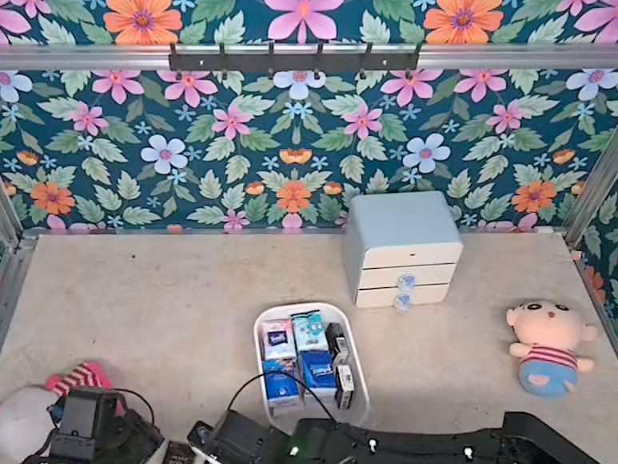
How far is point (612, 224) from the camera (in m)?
1.141
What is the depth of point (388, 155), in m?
1.125
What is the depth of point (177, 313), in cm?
110.9
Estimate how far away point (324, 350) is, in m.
0.986
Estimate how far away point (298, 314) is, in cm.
101.9
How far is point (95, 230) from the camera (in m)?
1.258
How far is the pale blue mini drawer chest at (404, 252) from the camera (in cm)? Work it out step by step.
Opposite edges: (401, 194), (406, 310)
Physical size: about 21.0 cm
Size in the image = sqrt((406 - 401)^2 + (310 - 194)^2) = 116 px
Focal length: about 590 px
Distance = focal length * physical size / size in the image = 590 * 21.0 / 116 = 106.8 cm
